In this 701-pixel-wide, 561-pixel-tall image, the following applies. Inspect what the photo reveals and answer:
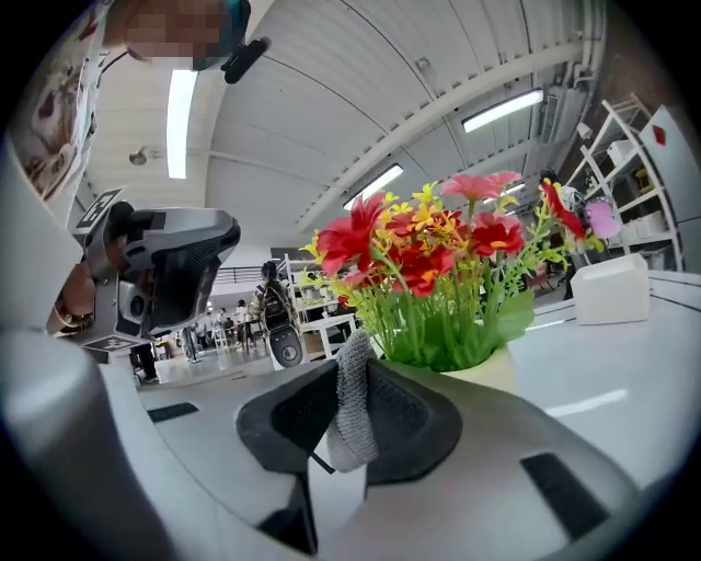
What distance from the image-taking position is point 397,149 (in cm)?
215.0

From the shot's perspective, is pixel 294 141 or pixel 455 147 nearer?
pixel 294 141

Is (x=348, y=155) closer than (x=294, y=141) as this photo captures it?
No

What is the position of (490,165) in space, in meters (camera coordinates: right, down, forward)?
(2.851, -2.345, 2.444)

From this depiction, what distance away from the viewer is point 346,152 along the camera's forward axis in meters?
2.058

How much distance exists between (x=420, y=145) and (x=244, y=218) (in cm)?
344.3

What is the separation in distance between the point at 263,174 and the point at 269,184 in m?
0.239

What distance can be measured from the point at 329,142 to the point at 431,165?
198.9cm

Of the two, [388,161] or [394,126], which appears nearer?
[394,126]

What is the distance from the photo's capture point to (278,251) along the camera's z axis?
4.819 meters

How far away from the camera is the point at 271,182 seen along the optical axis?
222.9 cm

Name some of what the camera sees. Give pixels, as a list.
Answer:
- pale flower pot [482, 373]

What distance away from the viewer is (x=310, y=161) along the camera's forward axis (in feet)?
6.793

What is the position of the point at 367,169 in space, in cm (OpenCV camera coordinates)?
(21.8, -165.7, 223.6)

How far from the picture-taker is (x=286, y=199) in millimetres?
2769

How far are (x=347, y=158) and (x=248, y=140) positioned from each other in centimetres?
139.5

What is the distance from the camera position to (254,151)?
1603 mm

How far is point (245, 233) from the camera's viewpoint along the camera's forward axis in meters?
3.384
